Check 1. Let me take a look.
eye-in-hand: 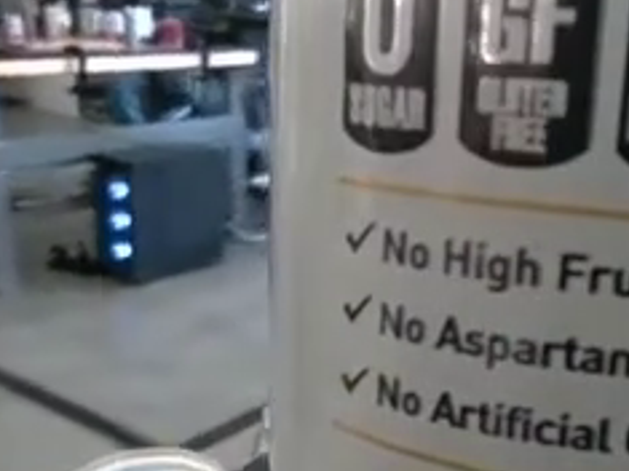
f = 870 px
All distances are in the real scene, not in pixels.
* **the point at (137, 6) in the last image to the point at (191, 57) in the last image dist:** 32 cm
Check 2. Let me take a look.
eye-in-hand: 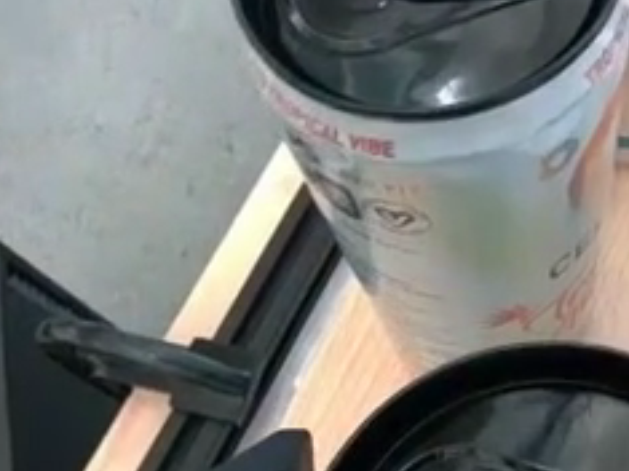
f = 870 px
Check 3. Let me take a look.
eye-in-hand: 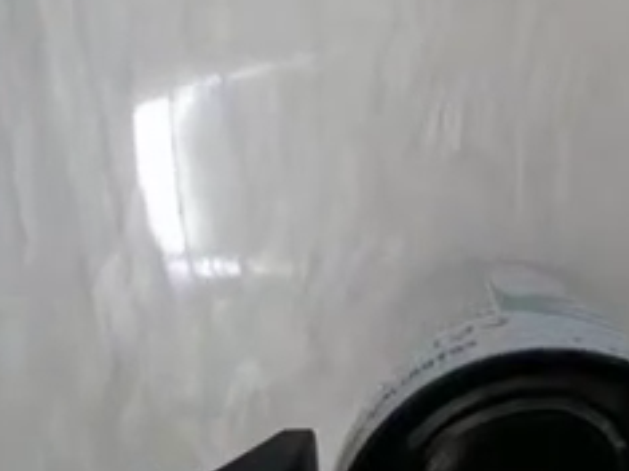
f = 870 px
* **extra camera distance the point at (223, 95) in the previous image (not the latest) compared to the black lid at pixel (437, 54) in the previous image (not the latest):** 132 cm
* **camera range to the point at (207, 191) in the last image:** 24 cm
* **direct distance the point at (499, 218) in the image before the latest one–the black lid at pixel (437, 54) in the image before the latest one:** 3 cm
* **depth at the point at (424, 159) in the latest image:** 24 cm
